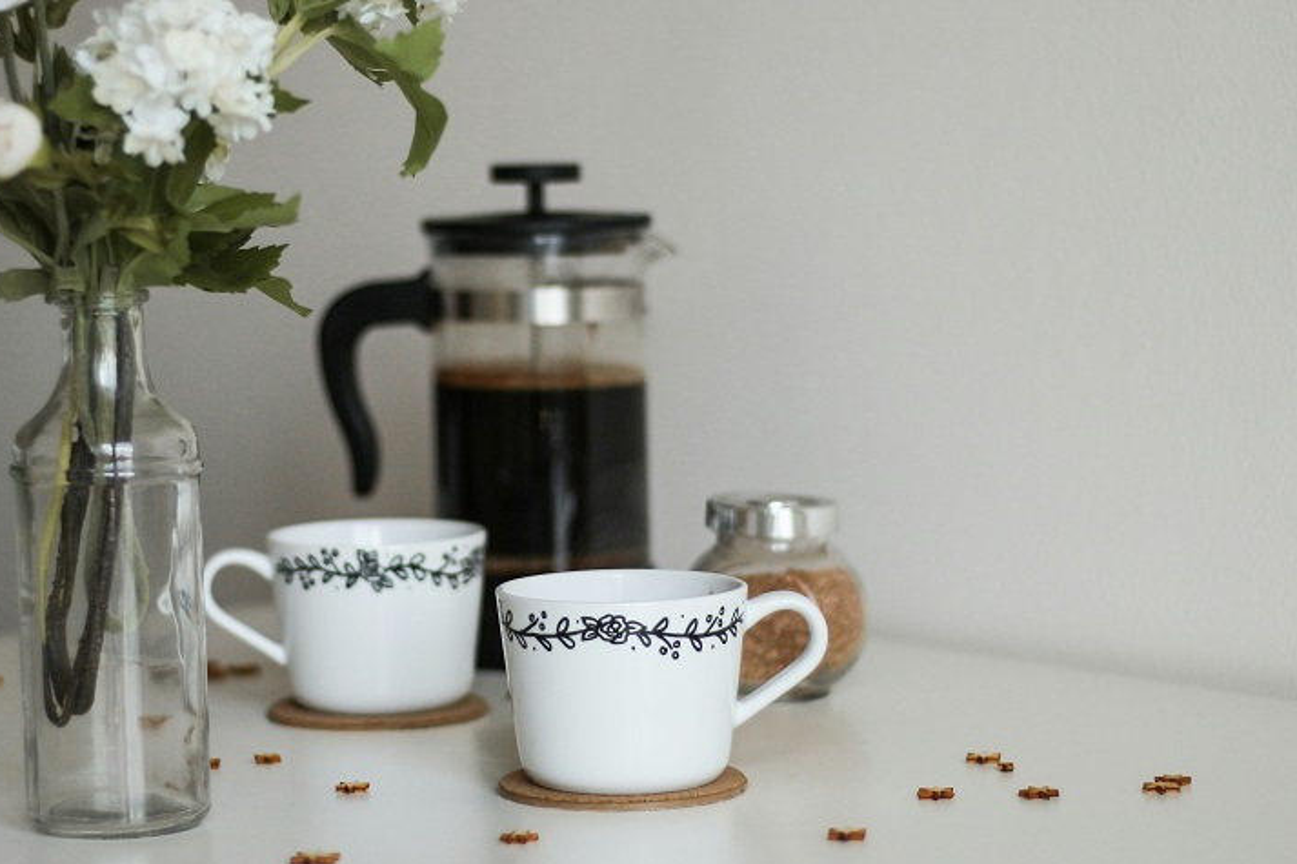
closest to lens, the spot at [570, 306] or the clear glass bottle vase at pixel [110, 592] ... the clear glass bottle vase at pixel [110, 592]
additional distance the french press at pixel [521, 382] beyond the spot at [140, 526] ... 0.9 ft
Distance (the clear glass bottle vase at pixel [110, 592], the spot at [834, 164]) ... 1.6 ft
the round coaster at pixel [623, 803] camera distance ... 3.5 ft
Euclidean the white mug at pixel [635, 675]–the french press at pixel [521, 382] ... 1.0 ft
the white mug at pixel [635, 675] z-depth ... 3.5 ft
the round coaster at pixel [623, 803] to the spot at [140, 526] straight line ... 0.7 ft
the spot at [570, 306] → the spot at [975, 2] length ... 0.8 ft
